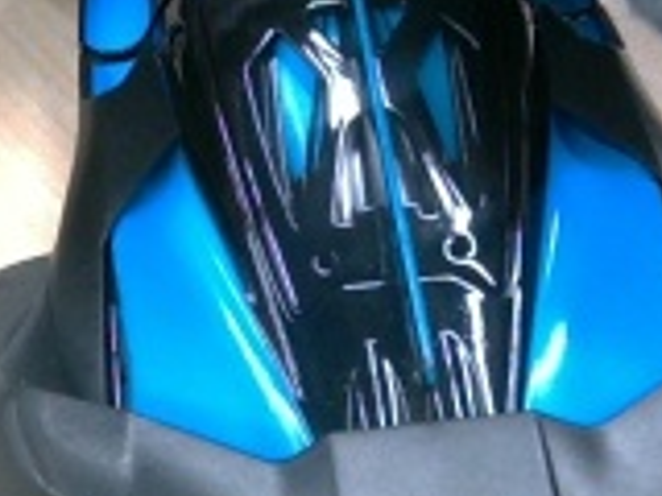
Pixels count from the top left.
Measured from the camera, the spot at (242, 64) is 7.9 centimeters away.
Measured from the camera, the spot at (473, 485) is 6.1 centimeters away.
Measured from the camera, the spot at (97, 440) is 6.4 centimeters away.
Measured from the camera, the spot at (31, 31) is 13.7 centimeters away.
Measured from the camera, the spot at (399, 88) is 7.7 centimeters away.
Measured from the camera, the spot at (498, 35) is 8.2 centimeters away.
